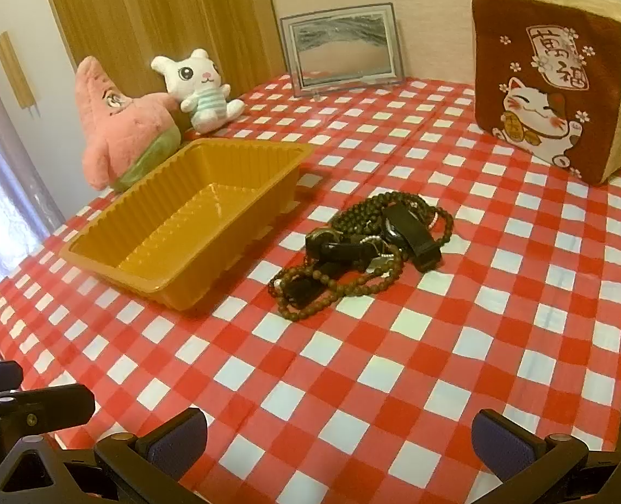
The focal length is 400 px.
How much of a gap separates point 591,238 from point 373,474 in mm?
330

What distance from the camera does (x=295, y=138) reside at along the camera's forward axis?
65.1cm

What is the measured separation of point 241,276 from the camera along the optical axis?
418mm

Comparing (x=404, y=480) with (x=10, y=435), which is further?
(x=404, y=480)

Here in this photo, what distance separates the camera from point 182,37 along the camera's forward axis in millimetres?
718

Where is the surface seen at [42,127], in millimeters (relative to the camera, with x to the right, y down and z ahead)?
(-712, -360, 876)

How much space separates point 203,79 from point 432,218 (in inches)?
20.36

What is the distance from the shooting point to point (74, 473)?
2.69 inches

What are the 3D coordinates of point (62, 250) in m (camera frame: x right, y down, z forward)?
(-0.301, -0.013, 0.427)

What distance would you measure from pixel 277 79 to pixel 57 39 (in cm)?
52.6

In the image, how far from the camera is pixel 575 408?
231 millimetres

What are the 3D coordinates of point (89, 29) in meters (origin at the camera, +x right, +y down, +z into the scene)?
(-0.389, -0.407, 0.559)

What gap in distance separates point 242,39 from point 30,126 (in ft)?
2.197

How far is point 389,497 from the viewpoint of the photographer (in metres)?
0.220

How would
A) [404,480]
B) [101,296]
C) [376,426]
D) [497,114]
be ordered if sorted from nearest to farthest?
[404,480] < [376,426] < [101,296] < [497,114]

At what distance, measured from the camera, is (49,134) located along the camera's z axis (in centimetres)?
87.0

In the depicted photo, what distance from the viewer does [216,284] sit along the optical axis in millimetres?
417

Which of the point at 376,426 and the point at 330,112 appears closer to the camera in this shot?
the point at 376,426

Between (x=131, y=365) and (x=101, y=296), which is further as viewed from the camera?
(x=101, y=296)

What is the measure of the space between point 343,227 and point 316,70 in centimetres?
47.5

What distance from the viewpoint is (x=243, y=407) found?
296 mm

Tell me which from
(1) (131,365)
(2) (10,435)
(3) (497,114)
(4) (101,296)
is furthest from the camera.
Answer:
(3) (497,114)

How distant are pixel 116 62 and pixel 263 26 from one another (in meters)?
0.389
